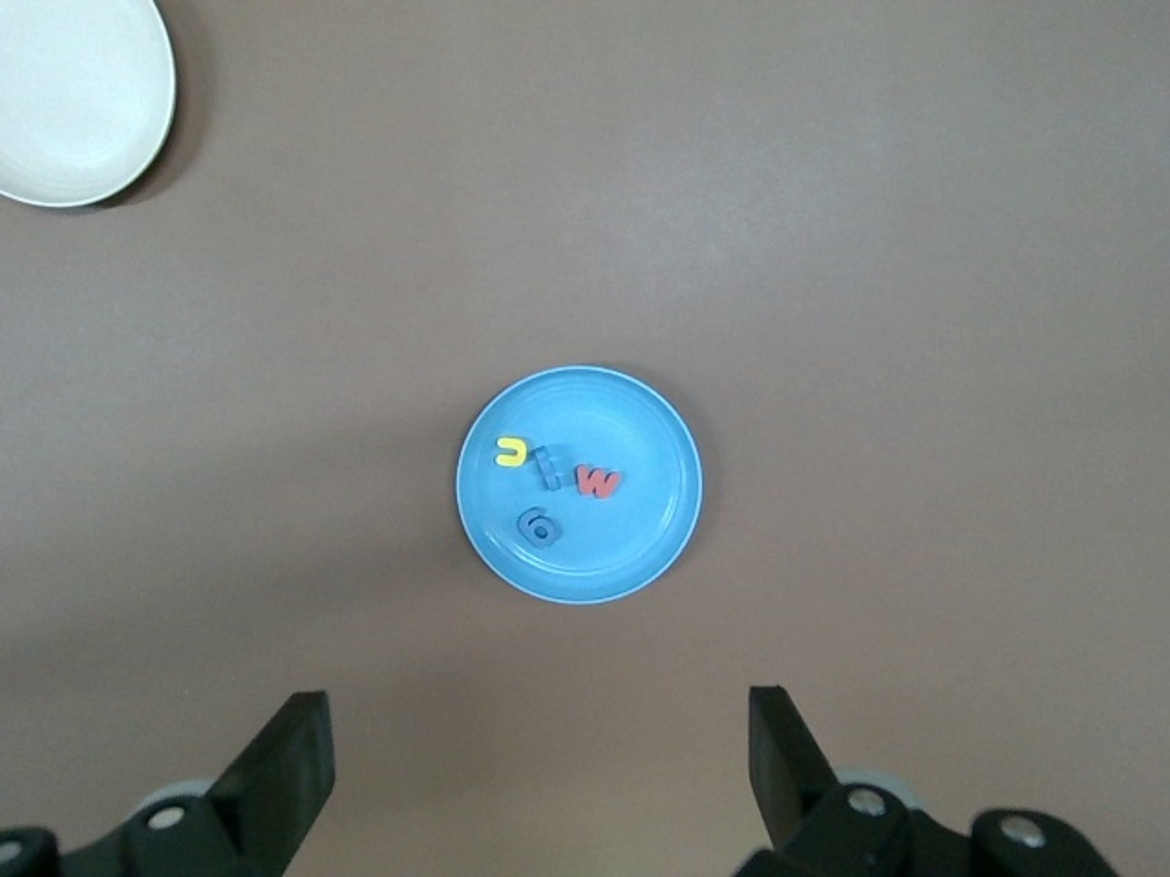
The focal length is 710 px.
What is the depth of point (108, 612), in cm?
62.2
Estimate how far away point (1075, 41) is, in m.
0.53
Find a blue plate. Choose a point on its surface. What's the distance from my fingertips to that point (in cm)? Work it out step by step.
Where the fingertips would meet: pixel (542, 698), depth ≈ 16.4 cm
Blue plate: pixel (578, 479), depth ≈ 58.9 cm
Forward = object depth - fingertip depth = 58.9 - 16.4 = 42.5 cm
Right of the fingertips ≈ 0.2 cm
Down from the fingertips ≈ -2.8 cm
Total distance = √(forward² + right² + down²) = √(42.5² + 0.2² + (-2.8)²) = 42.6 cm
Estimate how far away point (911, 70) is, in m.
0.53
